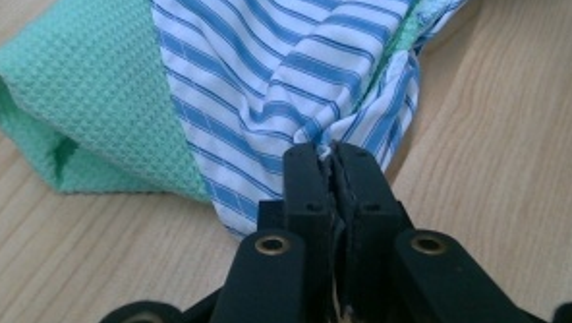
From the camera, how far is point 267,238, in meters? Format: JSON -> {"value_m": 0.074}
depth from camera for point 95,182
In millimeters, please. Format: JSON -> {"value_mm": 132}
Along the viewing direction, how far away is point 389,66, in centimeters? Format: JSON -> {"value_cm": 12.5}
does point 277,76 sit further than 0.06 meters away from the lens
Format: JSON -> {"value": true}
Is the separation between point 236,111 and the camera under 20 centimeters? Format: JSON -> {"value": true}
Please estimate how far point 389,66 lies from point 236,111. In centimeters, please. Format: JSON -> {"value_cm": 4.8}
